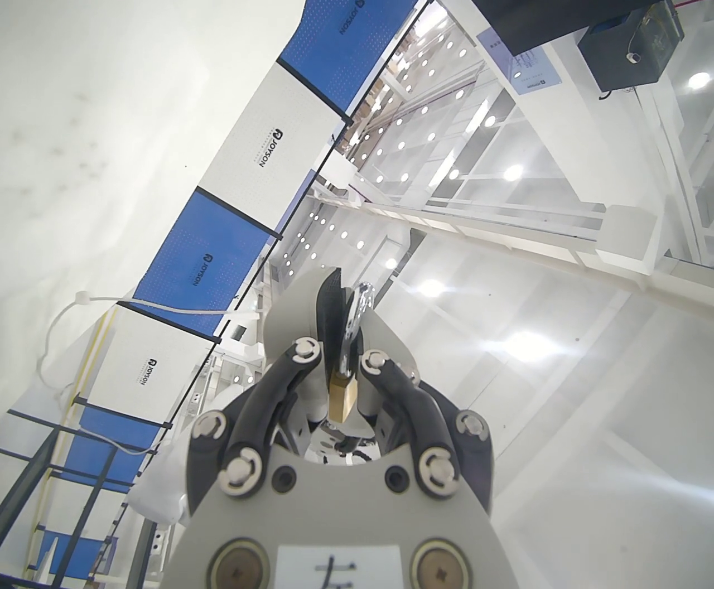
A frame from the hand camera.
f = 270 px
[request] What's the z-distance of the surface at (68,303) from the camera?
(A) 13cm
(B) 26cm
[reply] B
[request] So how far away from us is the surface at (591,59) in this picture?
(A) 125cm
(B) 388cm
(C) 220cm
[reply] C
[request] The surface at (496,370) or the surface at (344,240): which one is farther away from the camera?
(A) the surface at (496,370)
(B) the surface at (344,240)
[reply] B
[request] How far off is the surface at (395,252) from whoever took this picture?
(A) 532cm
(B) 1131cm
[reply] B
[request] What is the distance between the camera and the surface at (97,399)?
(A) 316cm
(B) 553cm
(C) 181cm
[reply] A
